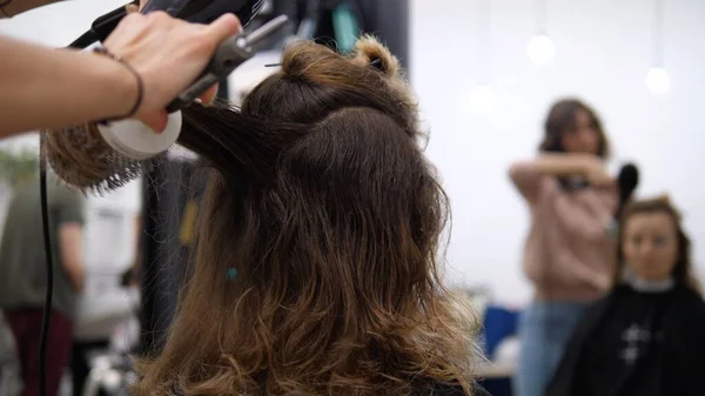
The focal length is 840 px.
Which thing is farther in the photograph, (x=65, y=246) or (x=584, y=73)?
(x=584, y=73)

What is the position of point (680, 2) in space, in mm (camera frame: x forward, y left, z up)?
(4070, -1584, 941)

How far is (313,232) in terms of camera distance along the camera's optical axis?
825 millimetres

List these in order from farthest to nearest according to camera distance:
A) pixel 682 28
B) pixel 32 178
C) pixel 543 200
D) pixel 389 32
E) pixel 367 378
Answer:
pixel 682 28 → pixel 32 178 → pixel 543 200 → pixel 389 32 → pixel 367 378

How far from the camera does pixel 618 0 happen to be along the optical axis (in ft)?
13.8

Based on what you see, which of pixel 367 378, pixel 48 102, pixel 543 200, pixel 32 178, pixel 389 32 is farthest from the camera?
pixel 32 178

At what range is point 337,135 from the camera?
2.69ft

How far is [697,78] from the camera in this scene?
4004 mm

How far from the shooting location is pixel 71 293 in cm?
310

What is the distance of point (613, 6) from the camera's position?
13.8 feet

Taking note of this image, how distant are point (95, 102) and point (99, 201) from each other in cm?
397

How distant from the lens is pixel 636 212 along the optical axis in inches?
104

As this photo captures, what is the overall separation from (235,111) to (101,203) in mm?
3787

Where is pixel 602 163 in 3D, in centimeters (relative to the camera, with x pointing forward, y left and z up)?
(266, -79, 11)

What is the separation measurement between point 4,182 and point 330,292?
3702 millimetres

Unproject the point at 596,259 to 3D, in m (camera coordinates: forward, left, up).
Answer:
(2.66, -0.77, -0.19)

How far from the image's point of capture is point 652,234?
8.50ft

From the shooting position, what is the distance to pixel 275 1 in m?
2.07

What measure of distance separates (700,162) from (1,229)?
3.11m

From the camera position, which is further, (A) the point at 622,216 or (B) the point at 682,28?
(B) the point at 682,28

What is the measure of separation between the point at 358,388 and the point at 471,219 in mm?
3675

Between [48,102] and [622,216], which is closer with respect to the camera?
[48,102]

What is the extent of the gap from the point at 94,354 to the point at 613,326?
2328mm
